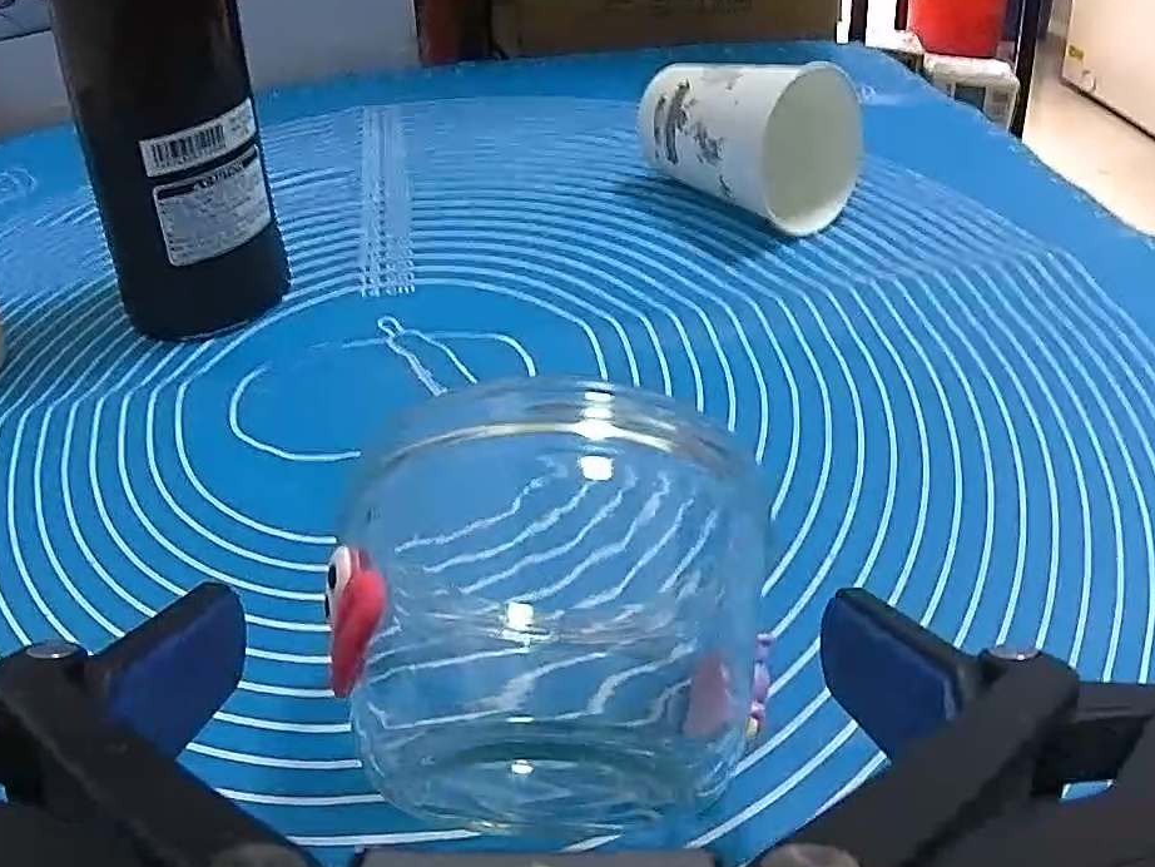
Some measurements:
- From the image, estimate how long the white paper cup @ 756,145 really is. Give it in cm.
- Roughly 9.6 centimetres.
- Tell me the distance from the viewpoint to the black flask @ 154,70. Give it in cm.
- Roughly 27.9 centimetres.
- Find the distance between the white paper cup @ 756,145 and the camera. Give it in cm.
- Roughly 34.3 centimetres.
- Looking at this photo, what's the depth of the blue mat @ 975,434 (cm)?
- Roughly 26.6 centimetres.
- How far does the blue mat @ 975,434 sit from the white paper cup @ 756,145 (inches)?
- Roughly 5.5 inches.
